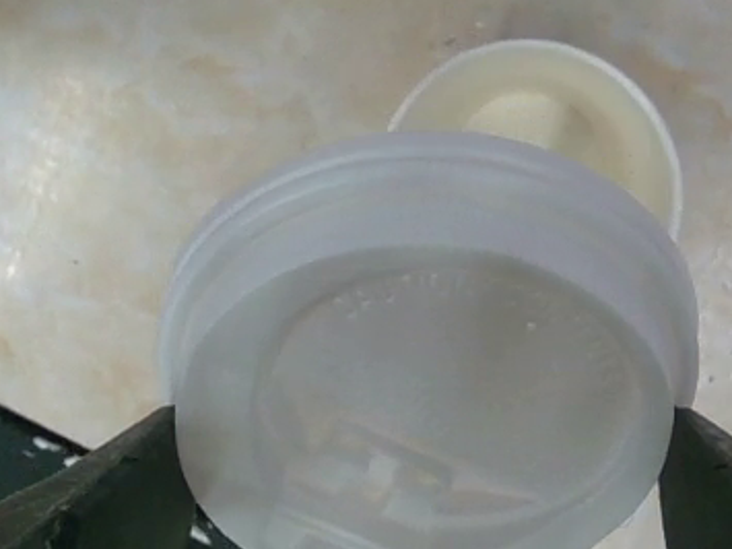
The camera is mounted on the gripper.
Estimate depth: the spot at (x=368, y=100). Roughly is fine.
37 cm
please estimate depth for the spot at (x=712, y=256)
Roughly is fine.
35 cm
Find the real distance, not the image one, between the spot at (x=318, y=300) and the spot at (x=712, y=256). Roughly is fine.
27 cm
Which of the spot at (x=73, y=331) and the spot at (x=238, y=217) is the camera farther from?
the spot at (x=73, y=331)
